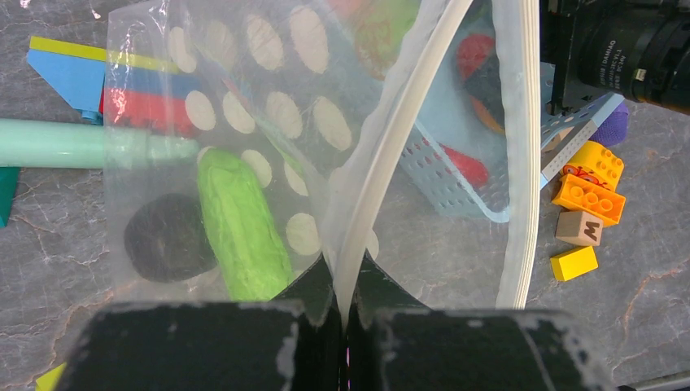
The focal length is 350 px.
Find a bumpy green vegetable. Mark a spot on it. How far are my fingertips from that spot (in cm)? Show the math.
Where the fingertips would meet: pixel (345, 240), depth ≈ 14.9 cm
Bumpy green vegetable: pixel (242, 235), depth ≈ 21.6 cm
Ahead = object depth - fingertip depth = 21.6 - 14.9 = 6.7 cm
Right of the fingertips ≈ -6.4 cm
Down from the fingertips ≈ 0.5 cm
Distance = sqrt(ahead^2 + right^2 + down^2) = sqrt(6.7^2 + (-6.4)^2 + 0.5^2) = 9.3 cm
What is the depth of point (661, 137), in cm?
45.0
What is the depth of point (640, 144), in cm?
43.8
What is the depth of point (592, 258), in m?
0.381
